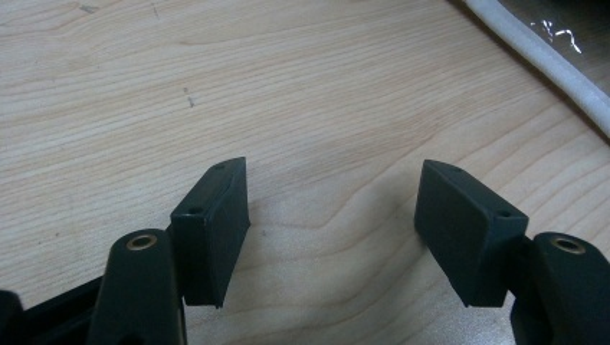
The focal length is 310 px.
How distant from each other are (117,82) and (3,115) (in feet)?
0.15

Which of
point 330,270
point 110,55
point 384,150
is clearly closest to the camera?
point 330,270

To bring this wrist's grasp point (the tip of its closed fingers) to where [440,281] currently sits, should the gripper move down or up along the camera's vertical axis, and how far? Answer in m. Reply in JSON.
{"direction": "down", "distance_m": 0.027}

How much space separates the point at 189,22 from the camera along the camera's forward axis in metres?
0.16

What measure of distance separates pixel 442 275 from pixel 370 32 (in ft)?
0.38

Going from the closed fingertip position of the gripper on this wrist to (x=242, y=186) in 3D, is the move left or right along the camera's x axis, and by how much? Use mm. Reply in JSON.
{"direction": "left", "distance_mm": 27}

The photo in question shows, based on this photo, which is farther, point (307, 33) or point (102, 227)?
point (307, 33)

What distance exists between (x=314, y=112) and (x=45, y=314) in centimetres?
10.3

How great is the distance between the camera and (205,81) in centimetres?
13.7

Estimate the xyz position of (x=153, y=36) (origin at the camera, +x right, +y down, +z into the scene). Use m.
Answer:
(-0.074, -0.066, 0.151)

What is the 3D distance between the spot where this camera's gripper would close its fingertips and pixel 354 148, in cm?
2.1

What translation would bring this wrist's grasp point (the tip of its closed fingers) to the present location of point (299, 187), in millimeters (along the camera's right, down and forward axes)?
(-11, -2, 0)

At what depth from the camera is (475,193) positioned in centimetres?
7.3

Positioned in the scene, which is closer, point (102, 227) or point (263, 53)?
point (102, 227)

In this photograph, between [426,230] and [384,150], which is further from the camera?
[384,150]

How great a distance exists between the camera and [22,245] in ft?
0.34

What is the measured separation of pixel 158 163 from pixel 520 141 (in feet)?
0.46

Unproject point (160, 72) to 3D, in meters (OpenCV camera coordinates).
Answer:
(-0.065, -0.045, 0.139)

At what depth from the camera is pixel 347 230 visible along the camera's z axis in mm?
106

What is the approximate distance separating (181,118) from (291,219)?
0.06 meters

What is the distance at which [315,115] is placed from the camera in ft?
0.42

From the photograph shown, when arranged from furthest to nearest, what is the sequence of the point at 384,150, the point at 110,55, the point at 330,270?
the point at 110,55 → the point at 384,150 → the point at 330,270

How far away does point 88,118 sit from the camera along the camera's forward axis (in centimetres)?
12.7

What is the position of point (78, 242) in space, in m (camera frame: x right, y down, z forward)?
(-0.075, 0.023, 0.103)

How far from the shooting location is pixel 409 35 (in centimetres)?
15.4

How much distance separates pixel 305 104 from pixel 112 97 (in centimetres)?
8.2

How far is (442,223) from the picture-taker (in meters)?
0.08
